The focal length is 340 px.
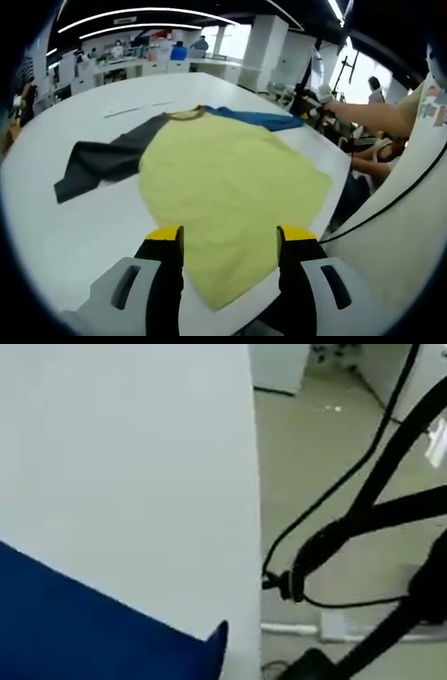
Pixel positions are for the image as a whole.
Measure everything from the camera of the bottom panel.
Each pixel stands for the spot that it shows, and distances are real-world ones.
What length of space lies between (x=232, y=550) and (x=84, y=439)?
0.161 metres

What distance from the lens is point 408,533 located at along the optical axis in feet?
4.546

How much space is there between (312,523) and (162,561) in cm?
122.7

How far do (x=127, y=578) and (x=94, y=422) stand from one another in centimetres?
17.4

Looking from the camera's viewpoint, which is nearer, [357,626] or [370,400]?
[357,626]

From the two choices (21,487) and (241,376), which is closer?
(21,487)

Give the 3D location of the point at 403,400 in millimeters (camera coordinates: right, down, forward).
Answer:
(1318, -836, 2101)

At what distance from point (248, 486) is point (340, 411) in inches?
84.30

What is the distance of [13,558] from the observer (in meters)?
0.149

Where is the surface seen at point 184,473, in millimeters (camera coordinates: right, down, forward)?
(-27, -28, 239)

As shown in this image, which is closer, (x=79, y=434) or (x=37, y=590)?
(x=37, y=590)

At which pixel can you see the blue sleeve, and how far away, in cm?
(4, 630), 11.7 cm

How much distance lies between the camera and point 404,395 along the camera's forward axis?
207.6cm

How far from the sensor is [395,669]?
2.884 feet

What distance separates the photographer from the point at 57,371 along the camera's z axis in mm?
377

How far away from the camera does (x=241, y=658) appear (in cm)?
14.6

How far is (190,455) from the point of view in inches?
10.03

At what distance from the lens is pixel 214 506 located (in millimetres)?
217
